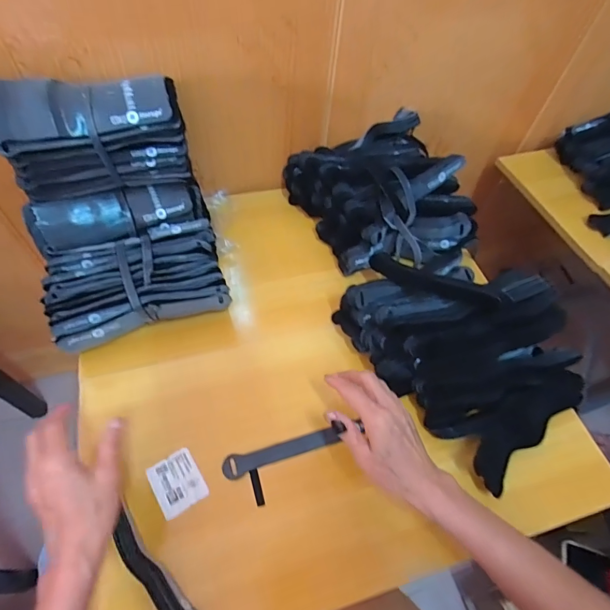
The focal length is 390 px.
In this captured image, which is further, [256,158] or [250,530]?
[256,158]

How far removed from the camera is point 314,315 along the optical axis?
57.2 centimetres

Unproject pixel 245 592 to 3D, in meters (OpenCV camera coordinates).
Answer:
(-0.068, 0.332, 0.452)

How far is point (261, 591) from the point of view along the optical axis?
1.498 ft

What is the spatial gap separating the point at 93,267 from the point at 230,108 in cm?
29.6

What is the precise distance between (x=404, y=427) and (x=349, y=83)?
50.2cm

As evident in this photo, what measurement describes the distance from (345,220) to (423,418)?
29.7 cm

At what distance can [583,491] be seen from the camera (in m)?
0.470

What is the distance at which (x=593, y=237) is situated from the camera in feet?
2.261

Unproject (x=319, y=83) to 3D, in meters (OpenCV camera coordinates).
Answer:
(0.022, -0.326, 0.576)

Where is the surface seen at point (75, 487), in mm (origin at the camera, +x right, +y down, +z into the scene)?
(-185, 147, 316)

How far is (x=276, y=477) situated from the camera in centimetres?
49.6

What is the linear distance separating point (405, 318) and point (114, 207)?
40.8cm

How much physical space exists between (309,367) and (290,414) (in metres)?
0.070

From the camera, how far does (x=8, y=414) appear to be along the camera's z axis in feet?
3.114

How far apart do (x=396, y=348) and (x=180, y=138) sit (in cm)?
37.0

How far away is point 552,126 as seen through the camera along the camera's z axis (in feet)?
2.544

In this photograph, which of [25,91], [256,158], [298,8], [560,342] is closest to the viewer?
[25,91]

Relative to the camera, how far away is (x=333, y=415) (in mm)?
394

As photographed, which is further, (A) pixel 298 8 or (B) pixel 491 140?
(B) pixel 491 140

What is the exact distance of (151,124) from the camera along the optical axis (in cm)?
45.8

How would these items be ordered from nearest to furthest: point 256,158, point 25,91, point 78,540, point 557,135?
point 78,540
point 25,91
point 256,158
point 557,135
